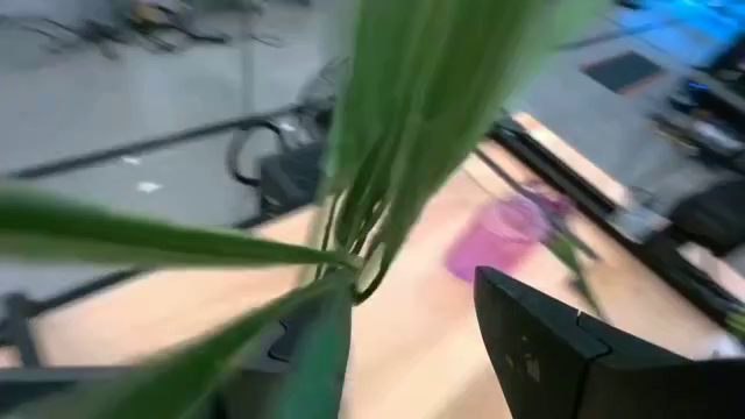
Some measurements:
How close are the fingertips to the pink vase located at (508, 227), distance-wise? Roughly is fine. ~22 centimetres
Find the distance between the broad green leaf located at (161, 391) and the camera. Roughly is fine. ~4 centimetres
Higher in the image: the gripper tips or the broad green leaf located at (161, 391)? the gripper tips
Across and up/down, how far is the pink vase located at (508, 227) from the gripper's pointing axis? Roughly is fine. right: 10 centimetres, then down: 6 centimetres
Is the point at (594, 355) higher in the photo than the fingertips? no
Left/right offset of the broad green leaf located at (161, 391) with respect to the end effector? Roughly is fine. left: 3 centimetres
